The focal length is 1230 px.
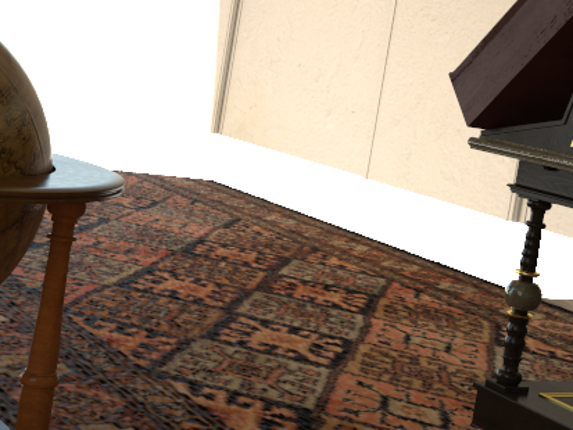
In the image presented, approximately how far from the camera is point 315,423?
15.5 feet

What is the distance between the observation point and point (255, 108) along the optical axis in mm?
19656

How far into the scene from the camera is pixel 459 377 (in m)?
5.81

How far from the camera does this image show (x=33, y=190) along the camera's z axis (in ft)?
9.33

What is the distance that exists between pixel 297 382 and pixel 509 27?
5.79 feet

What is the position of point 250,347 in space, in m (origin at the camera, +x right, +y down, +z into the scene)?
(-0.16, 0.61, 5.82)

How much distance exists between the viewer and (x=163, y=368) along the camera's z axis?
17.2ft

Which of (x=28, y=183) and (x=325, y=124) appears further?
(x=325, y=124)

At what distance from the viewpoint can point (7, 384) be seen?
469cm

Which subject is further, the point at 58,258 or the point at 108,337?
the point at 108,337

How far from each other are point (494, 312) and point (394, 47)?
29.6 feet

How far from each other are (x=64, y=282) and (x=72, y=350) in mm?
2278

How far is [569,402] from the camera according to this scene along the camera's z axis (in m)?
4.88

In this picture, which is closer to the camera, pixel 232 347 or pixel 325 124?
pixel 232 347

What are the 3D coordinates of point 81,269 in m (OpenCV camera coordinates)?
(-1.13, 0.30, 7.10)

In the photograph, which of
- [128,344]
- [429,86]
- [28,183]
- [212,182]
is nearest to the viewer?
[28,183]

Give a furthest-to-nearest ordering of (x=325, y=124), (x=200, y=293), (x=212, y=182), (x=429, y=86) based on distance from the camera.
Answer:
(x=325, y=124) > (x=429, y=86) > (x=212, y=182) > (x=200, y=293)

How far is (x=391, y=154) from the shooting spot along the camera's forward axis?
16.1 metres

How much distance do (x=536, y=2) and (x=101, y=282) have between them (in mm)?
3209

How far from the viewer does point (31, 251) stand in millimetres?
7398

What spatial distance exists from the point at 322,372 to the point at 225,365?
441mm

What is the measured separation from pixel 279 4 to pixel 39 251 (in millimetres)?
12385

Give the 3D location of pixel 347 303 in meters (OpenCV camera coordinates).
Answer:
(0.36, 0.52, 7.28)
